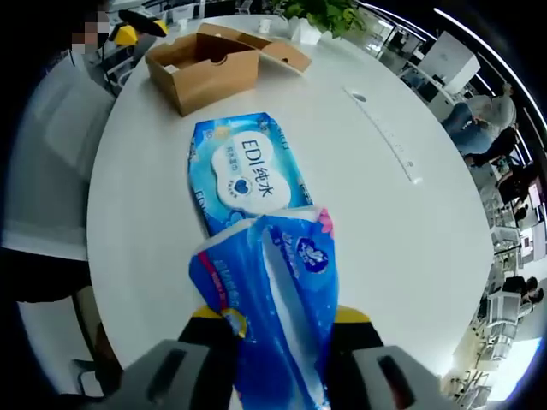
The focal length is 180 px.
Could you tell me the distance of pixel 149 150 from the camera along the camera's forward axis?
22.0 centimetres

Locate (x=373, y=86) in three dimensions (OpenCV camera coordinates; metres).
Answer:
(0.319, -0.399, 0.432)

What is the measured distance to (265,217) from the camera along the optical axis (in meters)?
0.093

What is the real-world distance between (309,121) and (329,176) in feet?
0.380

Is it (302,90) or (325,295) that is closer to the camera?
(325,295)

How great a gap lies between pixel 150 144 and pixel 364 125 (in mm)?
395

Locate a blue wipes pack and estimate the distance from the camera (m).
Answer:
(249, 171), 0.186 m

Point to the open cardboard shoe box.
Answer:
(200, 64)

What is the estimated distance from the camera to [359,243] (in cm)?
21.1

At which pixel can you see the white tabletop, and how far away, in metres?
(376, 231), 0.222 metres

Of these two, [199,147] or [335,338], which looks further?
[199,147]

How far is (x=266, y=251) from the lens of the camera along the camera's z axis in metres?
0.084

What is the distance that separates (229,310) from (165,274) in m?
0.137

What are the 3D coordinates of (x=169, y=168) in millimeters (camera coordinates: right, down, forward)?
(-140, -52, 213)

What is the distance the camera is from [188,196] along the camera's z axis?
0.661 ft

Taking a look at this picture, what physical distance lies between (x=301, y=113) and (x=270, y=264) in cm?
29.1

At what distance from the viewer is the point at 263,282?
0.075 m

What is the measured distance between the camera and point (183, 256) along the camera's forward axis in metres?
0.174

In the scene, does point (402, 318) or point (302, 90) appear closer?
point (402, 318)

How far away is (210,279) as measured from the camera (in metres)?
0.083
